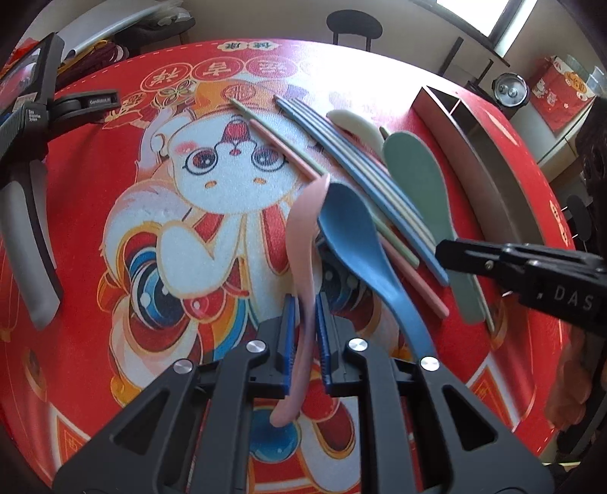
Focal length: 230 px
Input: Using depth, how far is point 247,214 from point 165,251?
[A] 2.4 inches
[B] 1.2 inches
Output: A
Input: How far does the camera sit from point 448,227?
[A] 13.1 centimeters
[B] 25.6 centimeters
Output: A
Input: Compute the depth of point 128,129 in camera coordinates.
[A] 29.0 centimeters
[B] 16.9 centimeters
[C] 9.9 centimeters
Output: B
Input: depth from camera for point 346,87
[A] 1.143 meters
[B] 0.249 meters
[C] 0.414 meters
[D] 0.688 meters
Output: B
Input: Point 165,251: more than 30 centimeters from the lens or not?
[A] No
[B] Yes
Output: A
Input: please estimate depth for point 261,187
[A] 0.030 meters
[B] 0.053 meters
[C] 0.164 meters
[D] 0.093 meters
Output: C
